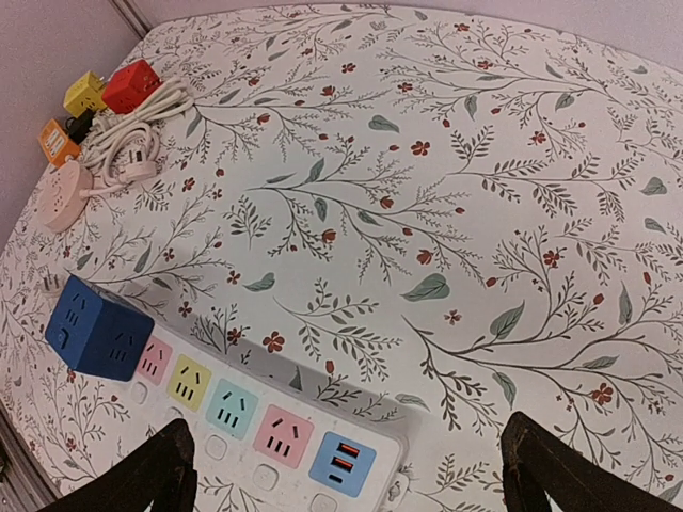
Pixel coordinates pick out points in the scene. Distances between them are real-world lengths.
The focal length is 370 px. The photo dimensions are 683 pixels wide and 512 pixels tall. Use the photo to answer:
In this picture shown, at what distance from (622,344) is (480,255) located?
0.419ft

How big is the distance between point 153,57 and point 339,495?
0.67 metres

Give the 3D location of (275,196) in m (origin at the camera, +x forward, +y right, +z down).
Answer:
(0.317, -0.060, -0.051)

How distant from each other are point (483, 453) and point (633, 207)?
0.23 m

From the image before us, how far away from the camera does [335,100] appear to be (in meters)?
0.35

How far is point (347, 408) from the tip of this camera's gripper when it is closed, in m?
0.15

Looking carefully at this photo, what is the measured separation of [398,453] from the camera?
0.622ft

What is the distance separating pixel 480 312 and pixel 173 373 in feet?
0.75

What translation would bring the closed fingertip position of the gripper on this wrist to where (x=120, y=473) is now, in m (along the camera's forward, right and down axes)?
(-0.033, -0.051, -0.004)

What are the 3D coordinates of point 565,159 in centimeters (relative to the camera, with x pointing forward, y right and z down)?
(26.2, 18.8, -8.0)

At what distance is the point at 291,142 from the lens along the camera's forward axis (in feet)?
1.11

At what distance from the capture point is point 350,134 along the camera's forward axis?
323 mm

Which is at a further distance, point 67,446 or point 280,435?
point 67,446

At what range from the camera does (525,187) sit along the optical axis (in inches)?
10.33

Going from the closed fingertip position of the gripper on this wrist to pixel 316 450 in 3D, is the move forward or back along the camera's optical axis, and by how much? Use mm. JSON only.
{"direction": "forward", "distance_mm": 108}

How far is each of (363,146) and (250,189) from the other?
111 mm

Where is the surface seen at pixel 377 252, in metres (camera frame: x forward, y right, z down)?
(0.273, 0.026, -0.002)

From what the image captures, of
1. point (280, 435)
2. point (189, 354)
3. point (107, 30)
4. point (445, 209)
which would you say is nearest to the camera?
point (280, 435)

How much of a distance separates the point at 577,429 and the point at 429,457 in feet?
0.34

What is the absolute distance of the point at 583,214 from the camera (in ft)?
0.79

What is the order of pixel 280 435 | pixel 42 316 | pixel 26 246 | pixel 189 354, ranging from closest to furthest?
1. pixel 280 435
2. pixel 189 354
3. pixel 42 316
4. pixel 26 246

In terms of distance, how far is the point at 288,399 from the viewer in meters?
0.22

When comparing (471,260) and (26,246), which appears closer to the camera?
(471,260)

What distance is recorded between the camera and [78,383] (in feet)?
0.98

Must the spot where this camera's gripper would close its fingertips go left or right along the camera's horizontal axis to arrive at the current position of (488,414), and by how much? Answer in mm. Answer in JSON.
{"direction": "right", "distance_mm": 94}

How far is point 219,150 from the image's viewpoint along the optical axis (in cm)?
36.0

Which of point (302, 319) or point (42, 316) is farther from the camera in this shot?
point (42, 316)
